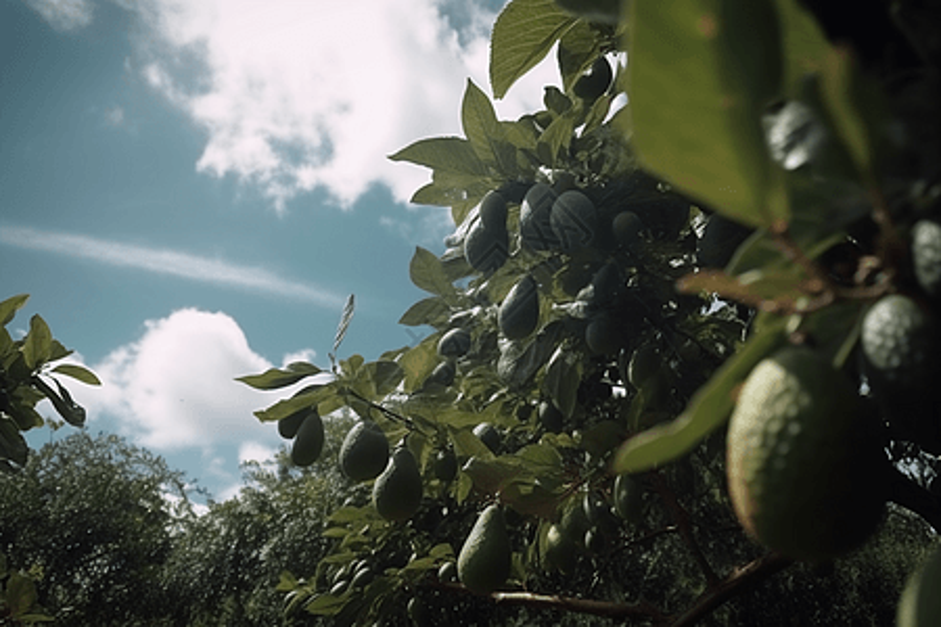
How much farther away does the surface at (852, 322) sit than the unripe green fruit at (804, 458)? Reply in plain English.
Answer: Estimated 2.3 inches.
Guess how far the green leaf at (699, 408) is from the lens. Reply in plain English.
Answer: Depth: 13.9 inches.
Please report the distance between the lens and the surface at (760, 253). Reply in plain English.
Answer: Somewhere near 15.9 inches.
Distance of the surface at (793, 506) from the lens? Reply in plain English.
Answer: Close to 14.0 inches.
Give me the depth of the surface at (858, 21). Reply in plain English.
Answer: 15.9 inches or so.
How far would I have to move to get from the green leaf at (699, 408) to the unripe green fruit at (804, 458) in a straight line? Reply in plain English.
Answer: 2.2 inches
